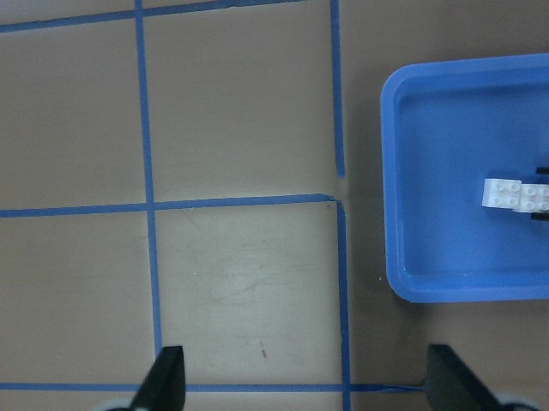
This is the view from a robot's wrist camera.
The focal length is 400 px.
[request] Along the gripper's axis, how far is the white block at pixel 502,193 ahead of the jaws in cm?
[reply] 29.0 centimeters.
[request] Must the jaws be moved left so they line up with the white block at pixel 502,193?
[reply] No.
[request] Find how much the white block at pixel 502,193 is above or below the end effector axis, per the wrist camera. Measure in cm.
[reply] Up by 4.3 centimeters.
